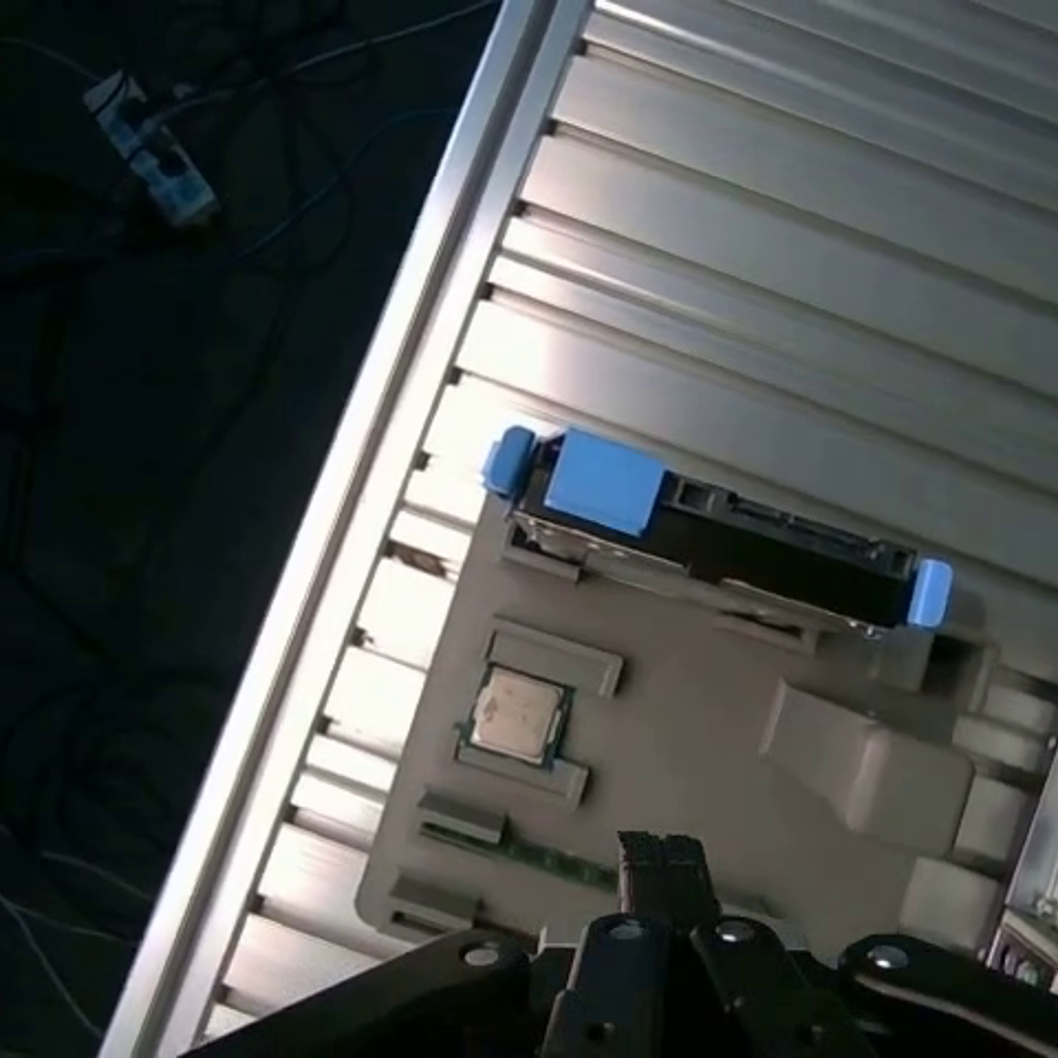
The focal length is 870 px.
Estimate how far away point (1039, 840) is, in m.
0.360
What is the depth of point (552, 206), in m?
0.381
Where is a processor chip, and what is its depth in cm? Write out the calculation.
Location: (519, 706)
Edges: (477, 703), (555, 728)
Apparent size = √((555 - 477)² + (728 - 703)²) = 82 px
True size ≈ 3.3 cm
Distance = focal length × true size / apparent size = 870 × 3.3 / 82 = 35.0 cm
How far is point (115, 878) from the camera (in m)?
1.152
